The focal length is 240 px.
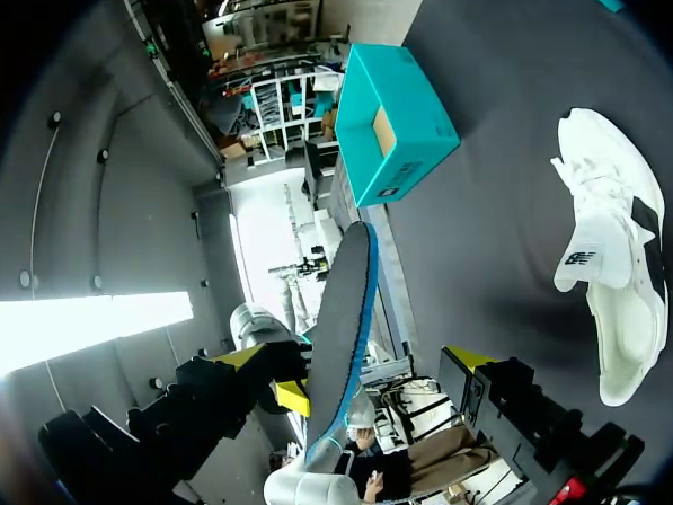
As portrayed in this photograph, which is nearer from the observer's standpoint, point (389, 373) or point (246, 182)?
point (389, 373)

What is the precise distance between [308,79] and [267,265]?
3.481 metres

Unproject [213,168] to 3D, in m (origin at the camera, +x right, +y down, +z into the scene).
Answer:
(-2.639, -1.795, 4.352)

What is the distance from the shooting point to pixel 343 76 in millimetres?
2720

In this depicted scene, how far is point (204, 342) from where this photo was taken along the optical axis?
363.0 cm

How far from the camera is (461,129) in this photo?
1.150 feet

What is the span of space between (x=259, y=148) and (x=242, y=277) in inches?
109.37

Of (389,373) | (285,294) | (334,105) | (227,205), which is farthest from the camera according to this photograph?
(227,205)

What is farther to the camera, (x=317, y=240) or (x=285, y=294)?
(x=317, y=240)

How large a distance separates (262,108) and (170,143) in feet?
5.467

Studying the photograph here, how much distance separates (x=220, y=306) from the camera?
449.7cm

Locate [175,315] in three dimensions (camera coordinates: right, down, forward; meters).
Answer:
(-1.587, 0.580, 1.866)

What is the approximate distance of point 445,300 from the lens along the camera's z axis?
56.9cm

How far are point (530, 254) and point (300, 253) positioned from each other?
3958mm

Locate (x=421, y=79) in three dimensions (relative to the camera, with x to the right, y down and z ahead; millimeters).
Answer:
(166, -366, 376)

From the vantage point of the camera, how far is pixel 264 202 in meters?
4.742

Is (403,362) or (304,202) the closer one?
(403,362)

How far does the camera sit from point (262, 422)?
13.535ft

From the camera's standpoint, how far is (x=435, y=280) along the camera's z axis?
0.603 meters

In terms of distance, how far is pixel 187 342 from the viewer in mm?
3104

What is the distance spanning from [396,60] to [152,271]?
372.9cm

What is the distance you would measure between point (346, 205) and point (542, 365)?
4.615 ft

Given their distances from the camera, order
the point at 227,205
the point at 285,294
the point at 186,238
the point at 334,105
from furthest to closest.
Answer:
the point at 227,205 → the point at 186,238 → the point at 334,105 → the point at 285,294
